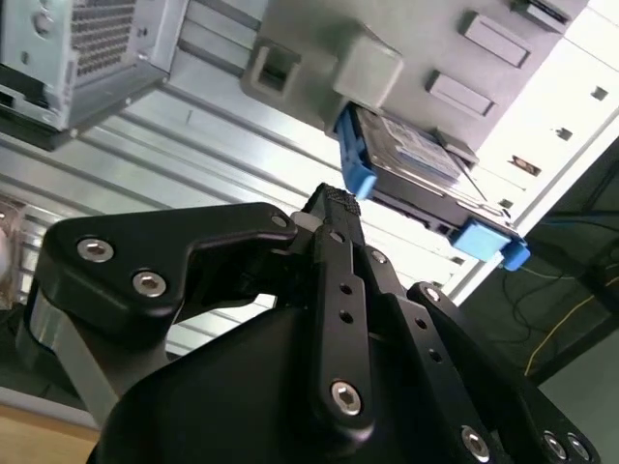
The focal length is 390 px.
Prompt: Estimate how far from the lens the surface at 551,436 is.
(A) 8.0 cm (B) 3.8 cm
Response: A

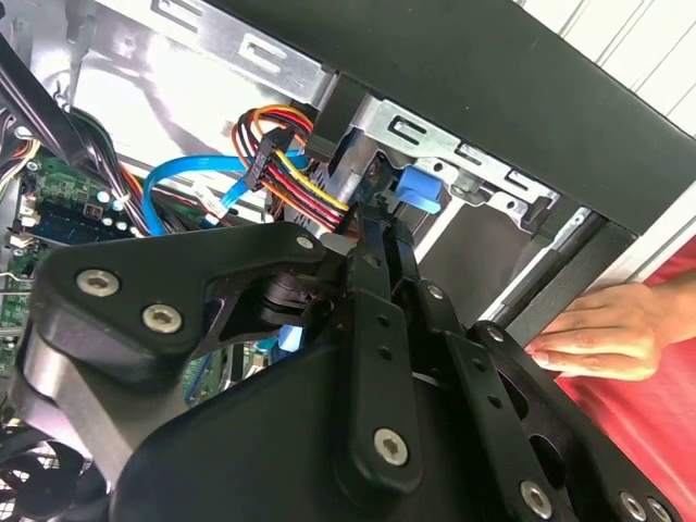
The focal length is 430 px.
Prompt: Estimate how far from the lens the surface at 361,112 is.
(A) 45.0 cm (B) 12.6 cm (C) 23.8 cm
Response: B

